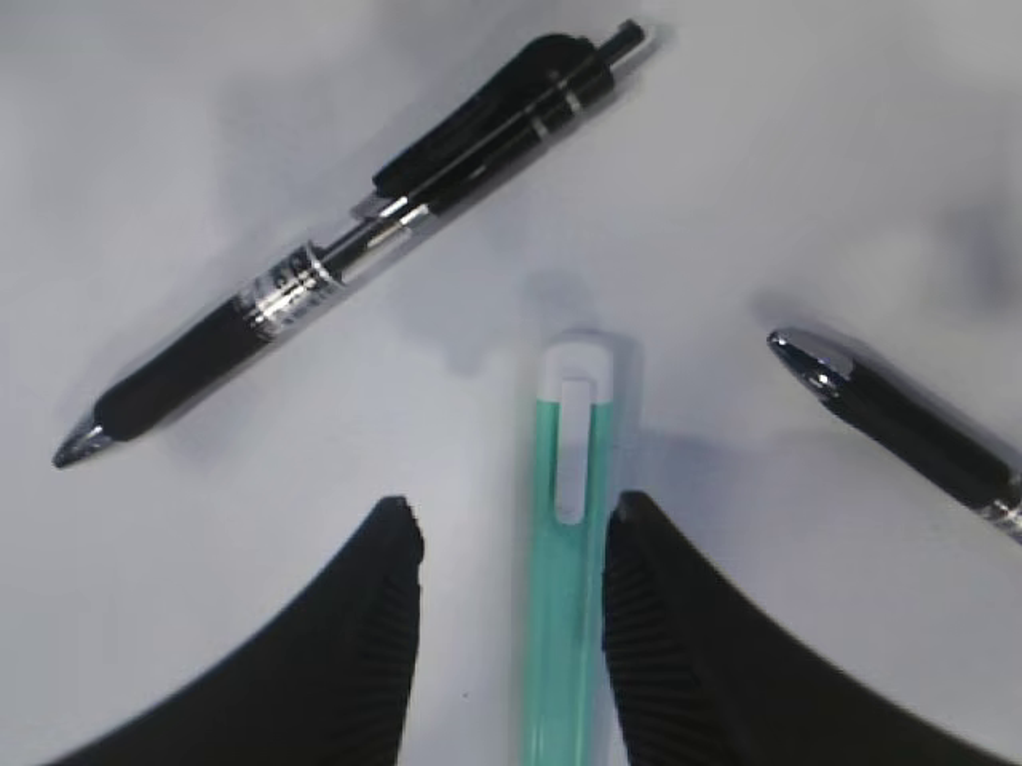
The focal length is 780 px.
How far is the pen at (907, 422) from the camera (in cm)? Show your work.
True size ≈ 1.2 cm
Edges: (888, 449), (922, 401)
Size in the image = √((922 - 888)² + (449 - 401)²) = 59 px
Distance from the camera = focal length · true size / size in the image = 780 · 1.2 / 59 = 15.9 cm
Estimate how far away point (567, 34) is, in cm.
15.4
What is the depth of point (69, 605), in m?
0.183
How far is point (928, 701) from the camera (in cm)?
17.6
